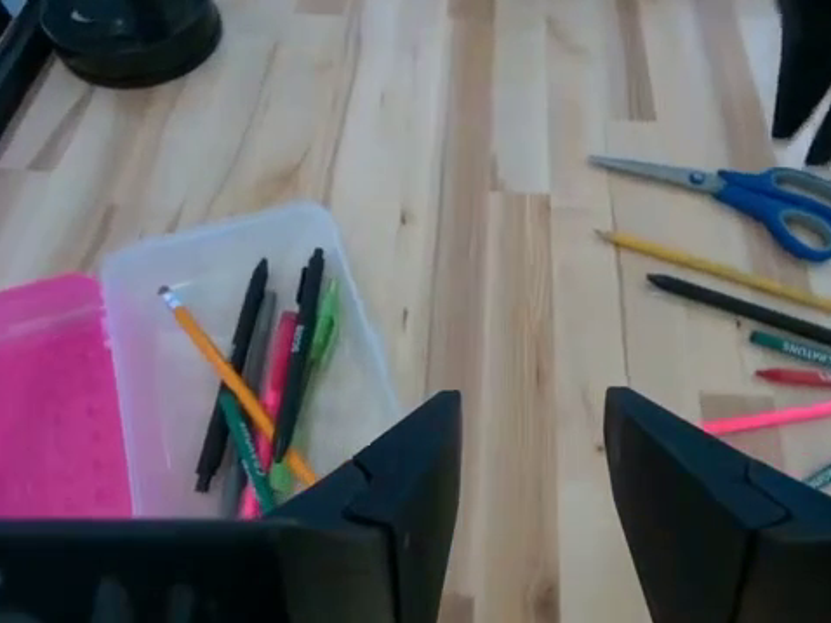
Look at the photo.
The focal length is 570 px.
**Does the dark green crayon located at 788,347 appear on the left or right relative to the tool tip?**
Pretty sure it's right.

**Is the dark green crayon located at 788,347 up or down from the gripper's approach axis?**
In gripper coordinates, the vertical direction toward the dark green crayon located at 788,347 is down.

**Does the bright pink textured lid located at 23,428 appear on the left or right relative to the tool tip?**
Pretty sure it's left.

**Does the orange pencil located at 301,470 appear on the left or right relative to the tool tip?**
Pretty sure it's left.

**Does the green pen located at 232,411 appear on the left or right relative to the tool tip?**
Pretty sure it's left.

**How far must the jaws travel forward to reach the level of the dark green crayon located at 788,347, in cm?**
Something like 23.1 centimetres.

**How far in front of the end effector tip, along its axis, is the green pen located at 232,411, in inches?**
6.8 inches along the approach axis.

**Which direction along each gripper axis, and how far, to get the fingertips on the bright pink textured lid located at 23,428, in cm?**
The gripper should go 26.6 centimetres to the left, 10.7 centimetres down and 17.2 centimetres forward.

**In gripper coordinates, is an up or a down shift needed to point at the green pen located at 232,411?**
In the gripper's own frame, the vertical direction toward the green pen located at 232,411 is down.

